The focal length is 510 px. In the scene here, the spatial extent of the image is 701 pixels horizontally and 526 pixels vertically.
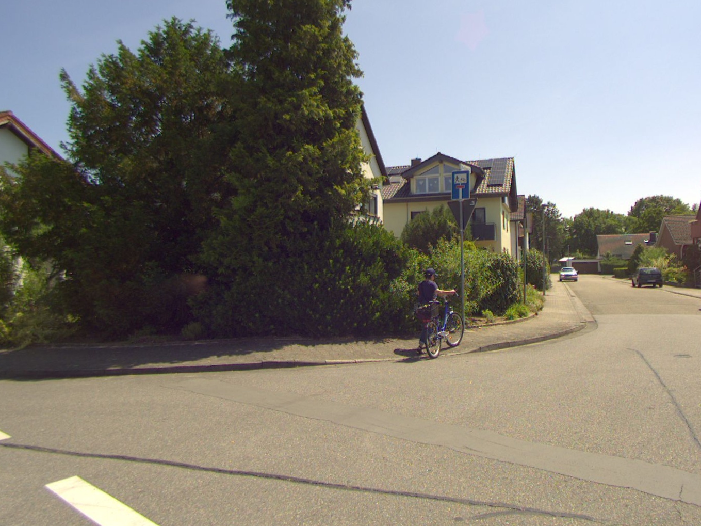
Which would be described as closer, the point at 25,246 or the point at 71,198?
the point at 71,198

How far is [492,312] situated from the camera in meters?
12.9

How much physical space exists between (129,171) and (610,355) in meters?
10.3

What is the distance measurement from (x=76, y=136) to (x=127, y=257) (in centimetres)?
272

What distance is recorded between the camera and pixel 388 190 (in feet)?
127

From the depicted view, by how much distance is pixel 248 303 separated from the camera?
966cm

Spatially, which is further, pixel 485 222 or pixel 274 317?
pixel 485 222

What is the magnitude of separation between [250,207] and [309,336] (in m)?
2.69

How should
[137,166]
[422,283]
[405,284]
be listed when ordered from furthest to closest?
1. [137,166]
2. [405,284]
3. [422,283]

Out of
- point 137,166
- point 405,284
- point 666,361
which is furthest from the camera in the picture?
point 137,166

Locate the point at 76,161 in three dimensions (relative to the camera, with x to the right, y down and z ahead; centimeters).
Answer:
(-703, -252, 1342)

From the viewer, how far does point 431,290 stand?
9336 millimetres

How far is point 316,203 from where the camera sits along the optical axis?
10058mm

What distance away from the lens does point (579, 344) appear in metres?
9.50

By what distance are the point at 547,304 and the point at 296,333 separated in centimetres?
1230

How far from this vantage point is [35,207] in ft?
40.1

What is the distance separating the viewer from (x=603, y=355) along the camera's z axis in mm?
8337

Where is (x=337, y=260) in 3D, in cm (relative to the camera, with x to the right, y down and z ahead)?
(-25, -5, 1010)

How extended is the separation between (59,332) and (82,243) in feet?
6.43

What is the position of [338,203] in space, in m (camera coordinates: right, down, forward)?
(-0.23, -1.16, 10.26)

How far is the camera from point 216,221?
11662 millimetres

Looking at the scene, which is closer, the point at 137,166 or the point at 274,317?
the point at 274,317

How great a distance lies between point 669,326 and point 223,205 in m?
10.7
